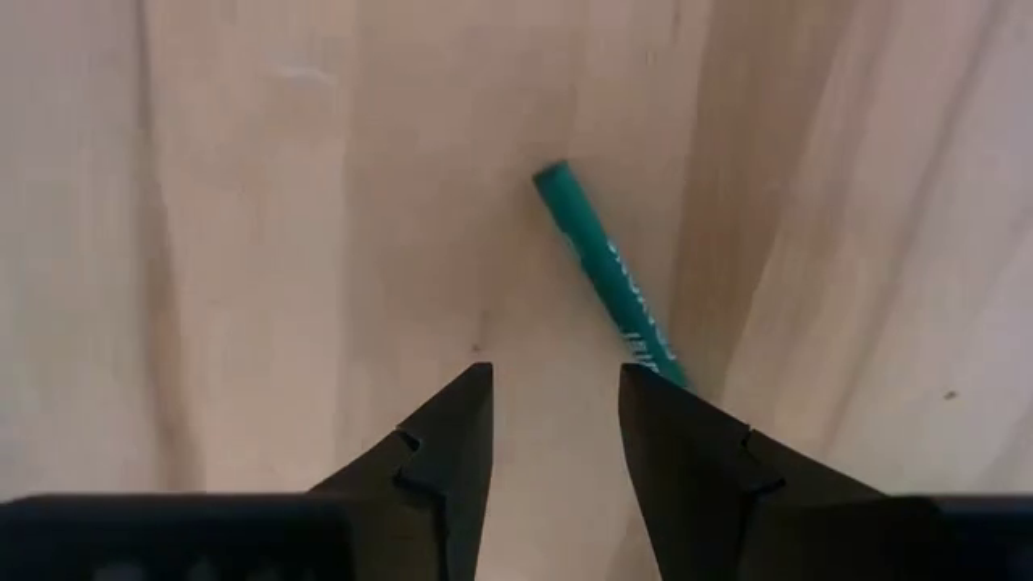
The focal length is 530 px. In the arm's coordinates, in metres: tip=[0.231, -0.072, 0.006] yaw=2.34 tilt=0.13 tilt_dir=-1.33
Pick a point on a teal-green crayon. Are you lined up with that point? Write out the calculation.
Teal-green crayon: pixel (610, 278)
Going straight down, the gripper lands at: (562, 352)
Gap right in the picture ≈ 0.010 m
Gap up in the picture ≈ 0.021 m
Picture right, in the arm's axes = (cos(yaw), sin(yaw)) = (cos(2.34), sin(2.34)) = (-0.696, 0.718)
Picture up, in the arm's axes = (-sin(yaw), cos(yaw)) = (-0.718, -0.696)
Move = gap right × picture right + gap up × picture up = 0.010 × (-0.696, 0.718) + 0.021 × (-0.718, -0.696) = (-0.022, -0.007) m
Goal = tip + move = (0.231, -0.072) + (-0.022, -0.007) = (0.209, -0.079) m
Length of the move = √((-0.022)² + (-0.007)²) = 0.023 m
Lined up (within 0.02 m)? 0.023 ≥ 0.02, so no
